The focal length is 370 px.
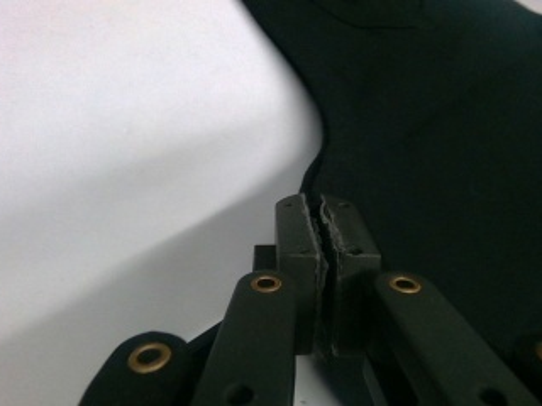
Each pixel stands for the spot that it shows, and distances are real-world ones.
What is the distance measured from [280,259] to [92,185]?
9.1 cm

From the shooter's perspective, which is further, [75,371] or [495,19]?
[495,19]

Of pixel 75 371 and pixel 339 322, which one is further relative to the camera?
pixel 75 371

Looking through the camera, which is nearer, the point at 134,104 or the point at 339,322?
the point at 339,322

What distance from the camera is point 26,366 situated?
0.351ft

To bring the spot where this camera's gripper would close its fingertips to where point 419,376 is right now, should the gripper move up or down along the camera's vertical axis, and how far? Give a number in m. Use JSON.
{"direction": "down", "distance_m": 0.019}

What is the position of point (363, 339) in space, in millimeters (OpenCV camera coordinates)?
(20, 30, 80)

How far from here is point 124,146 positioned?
0.486 ft

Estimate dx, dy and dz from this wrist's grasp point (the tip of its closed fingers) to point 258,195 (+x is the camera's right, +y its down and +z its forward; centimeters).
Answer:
(-1.8, -1.0, 4.0)

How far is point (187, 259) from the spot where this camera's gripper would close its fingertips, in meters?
0.05

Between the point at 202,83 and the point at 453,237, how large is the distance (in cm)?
13.5

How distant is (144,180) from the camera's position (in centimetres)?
14.3

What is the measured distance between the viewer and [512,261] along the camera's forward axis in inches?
6.42

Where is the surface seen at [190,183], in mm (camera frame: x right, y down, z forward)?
(-32, -8, 147)

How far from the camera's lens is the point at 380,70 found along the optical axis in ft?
0.67

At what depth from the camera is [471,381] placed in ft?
0.16

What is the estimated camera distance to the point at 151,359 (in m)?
0.06

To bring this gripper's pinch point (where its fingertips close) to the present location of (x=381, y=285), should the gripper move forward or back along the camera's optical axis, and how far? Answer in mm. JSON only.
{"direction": "back", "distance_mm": 40}

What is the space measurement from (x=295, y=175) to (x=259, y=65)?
6.7cm

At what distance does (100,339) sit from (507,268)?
0.17 meters

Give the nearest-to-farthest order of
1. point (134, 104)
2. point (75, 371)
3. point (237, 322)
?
point (237, 322)
point (75, 371)
point (134, 104)

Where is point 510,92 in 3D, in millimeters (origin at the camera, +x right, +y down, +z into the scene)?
(148, -68, 221)

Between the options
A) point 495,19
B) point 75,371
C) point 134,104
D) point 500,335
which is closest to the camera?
point 75,371

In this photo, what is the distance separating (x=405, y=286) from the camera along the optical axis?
0.242 ft

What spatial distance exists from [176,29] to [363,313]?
0.17 metres

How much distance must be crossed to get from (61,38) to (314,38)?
0.12 meters

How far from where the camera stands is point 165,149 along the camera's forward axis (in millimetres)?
152
